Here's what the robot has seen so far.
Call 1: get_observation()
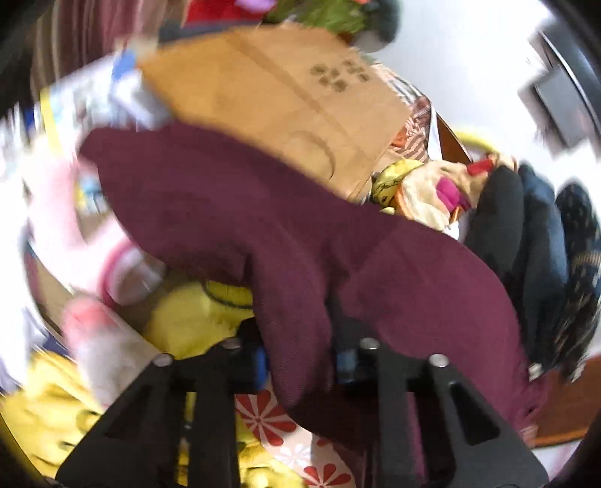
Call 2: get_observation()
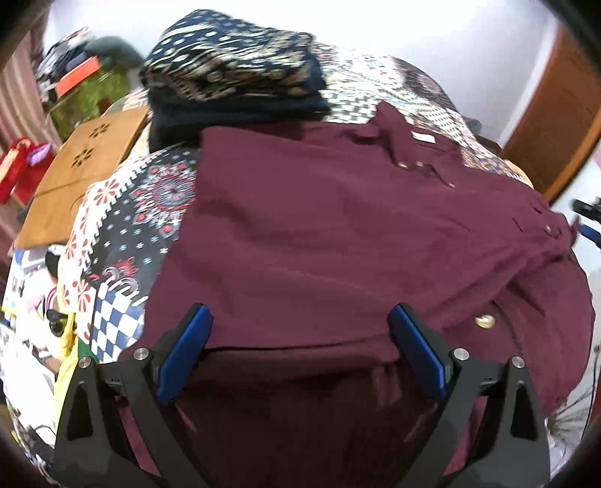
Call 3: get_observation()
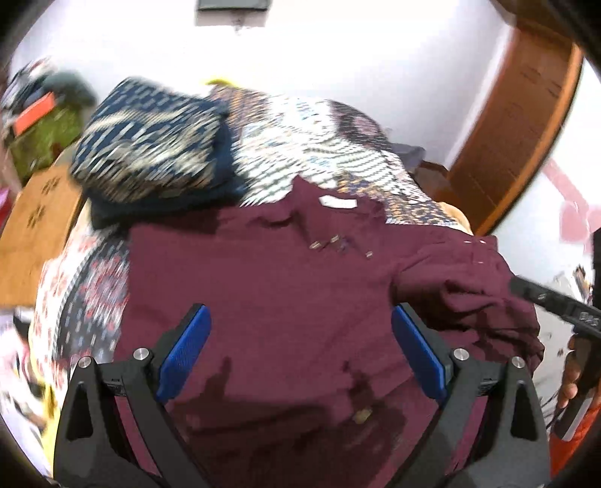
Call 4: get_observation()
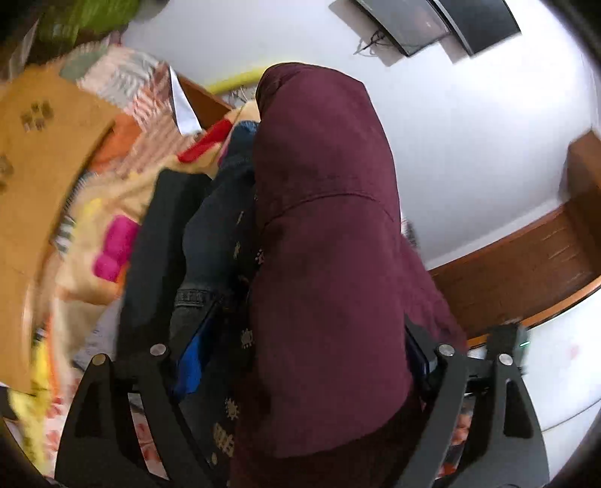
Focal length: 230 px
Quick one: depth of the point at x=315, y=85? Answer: 11.7 cm
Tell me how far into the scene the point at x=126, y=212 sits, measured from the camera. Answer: 23.9 cm
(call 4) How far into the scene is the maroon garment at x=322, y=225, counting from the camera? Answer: 7.9 cm
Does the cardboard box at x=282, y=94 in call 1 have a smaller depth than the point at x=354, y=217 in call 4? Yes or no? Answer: no
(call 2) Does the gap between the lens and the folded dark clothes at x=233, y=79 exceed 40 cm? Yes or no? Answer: no
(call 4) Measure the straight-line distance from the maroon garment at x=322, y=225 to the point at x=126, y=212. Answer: 28.8 cm
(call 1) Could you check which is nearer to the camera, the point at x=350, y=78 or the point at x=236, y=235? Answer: the point at x=236, y=235
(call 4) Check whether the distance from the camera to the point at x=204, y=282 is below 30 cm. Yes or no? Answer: yes
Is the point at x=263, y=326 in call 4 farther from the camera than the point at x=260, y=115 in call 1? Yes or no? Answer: no
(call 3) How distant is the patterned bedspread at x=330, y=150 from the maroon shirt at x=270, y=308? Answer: 45.5 cm
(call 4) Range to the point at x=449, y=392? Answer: 4.8 cm
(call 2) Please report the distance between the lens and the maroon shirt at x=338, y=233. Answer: 17.8 cm
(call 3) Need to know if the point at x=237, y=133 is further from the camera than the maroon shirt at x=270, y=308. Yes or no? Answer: yes
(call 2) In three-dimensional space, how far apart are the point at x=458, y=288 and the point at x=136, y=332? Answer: 25.2 cm
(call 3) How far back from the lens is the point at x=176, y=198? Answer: 24.6 cm
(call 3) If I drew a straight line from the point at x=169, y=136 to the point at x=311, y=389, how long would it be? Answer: 30.1 cm
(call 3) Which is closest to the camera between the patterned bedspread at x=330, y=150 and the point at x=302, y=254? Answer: the point at x=302, y=254
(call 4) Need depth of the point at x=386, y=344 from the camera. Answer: 6.3 cm
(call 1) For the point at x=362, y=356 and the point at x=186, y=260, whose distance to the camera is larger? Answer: the point at x=186, y=260
